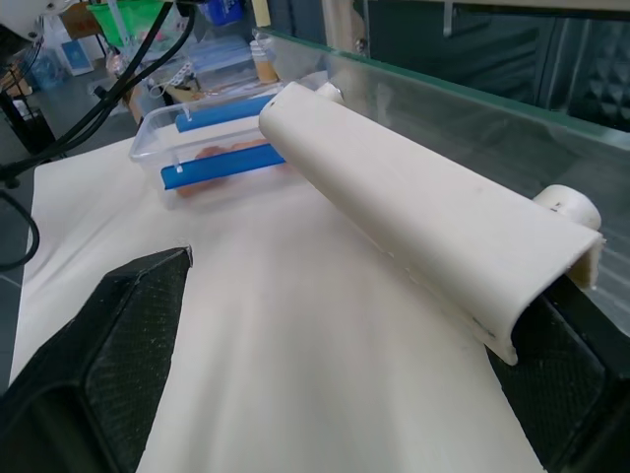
Of the two, the spot at column 280, row 419 and the spot at column 324, row 152, the one nearest the camera is the spot at column 324, row 152.
The spot at column 30, row 291 is at a depth of 32.7 cm.
Taking depth into account, the spot at column 413, row 193 and the spot at column 363, row 28 are 16.8 cm apart.
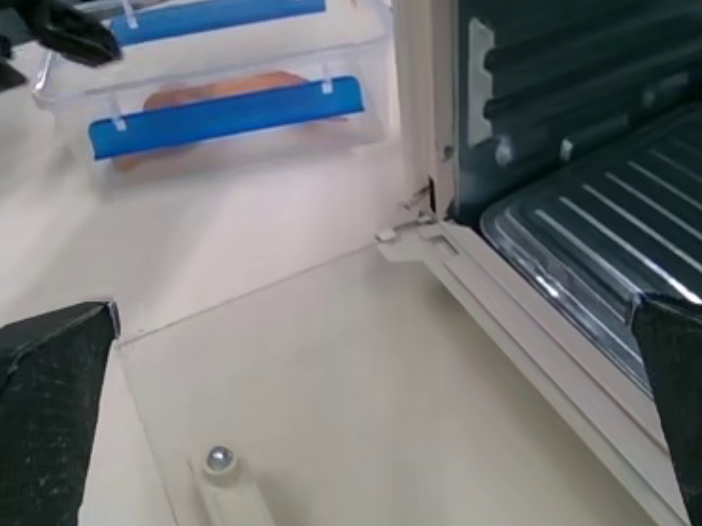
The spot at column 487, row 163 is at a depth of 31.9 cm.
Taking depth into account, the spot at column 487, row 163 and the spot at column 572, row 323 are 8.1 cm apart.
